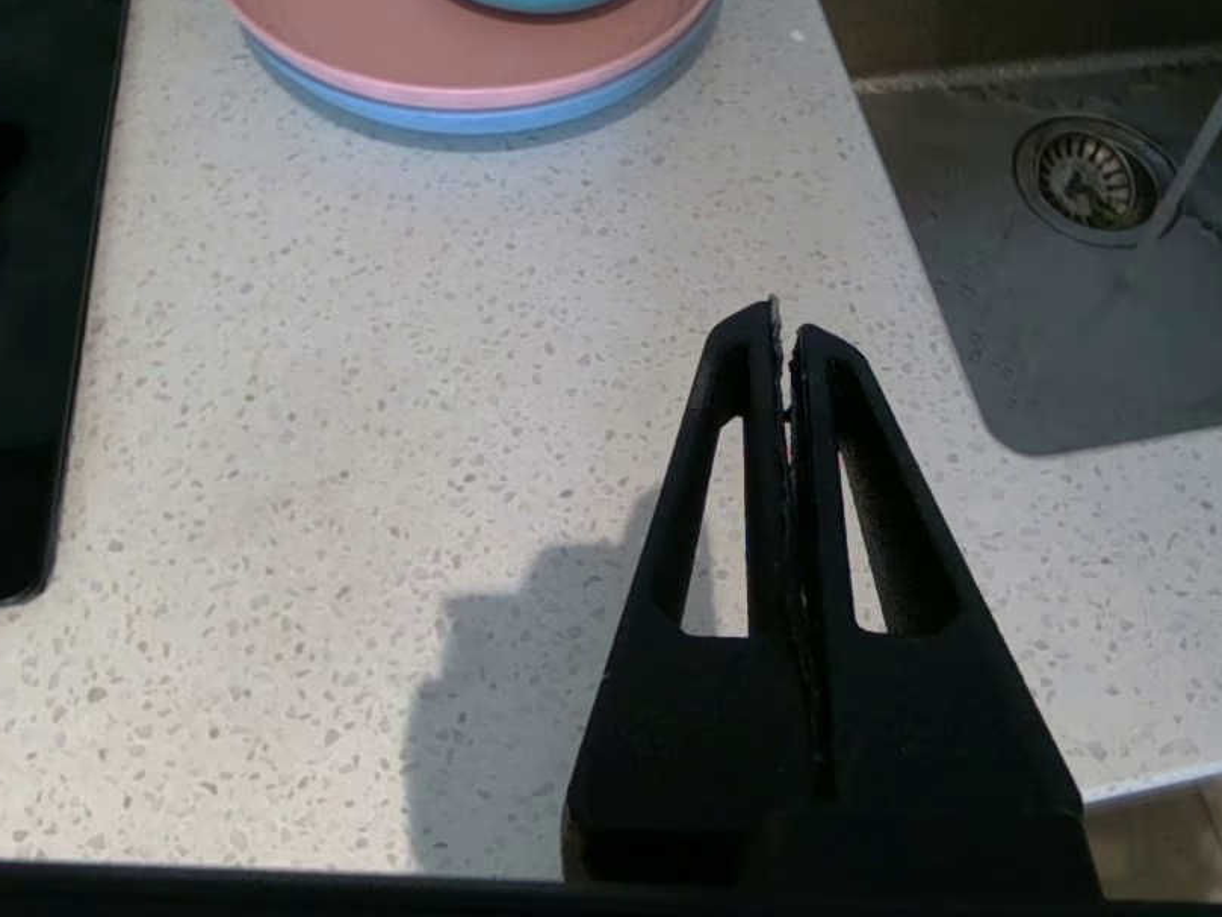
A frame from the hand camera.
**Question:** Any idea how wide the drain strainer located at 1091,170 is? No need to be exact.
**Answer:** Approximately 10 cm.

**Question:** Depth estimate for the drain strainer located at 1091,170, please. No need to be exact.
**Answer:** Estimated at 66 cm.

